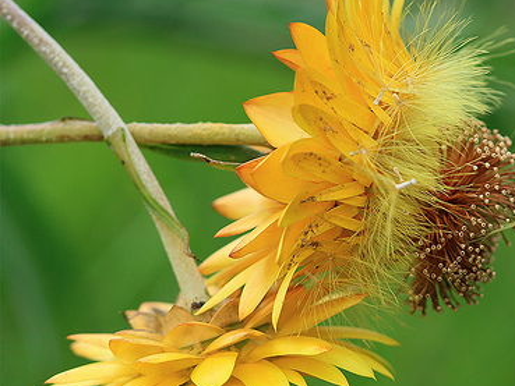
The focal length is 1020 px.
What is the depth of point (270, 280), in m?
0.098
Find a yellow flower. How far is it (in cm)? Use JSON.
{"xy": [210, 372], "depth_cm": 9.5}
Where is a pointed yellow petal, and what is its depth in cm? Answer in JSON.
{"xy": [316, 314], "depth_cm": 10.1}
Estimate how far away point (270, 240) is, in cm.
9.8
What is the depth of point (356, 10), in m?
0.098
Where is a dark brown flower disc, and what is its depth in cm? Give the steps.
Location: (468, 218)
Edge pixels: (424, 312), (498, 133)
Size in pixels = sqrt((498 - 424)**2 + (312 - 133)**2) = 194 px
True size ~ 2.0 cm
Depth = focal length * true size / size in pixels = 1020 * 2.0 / 194 = 10.5 cm
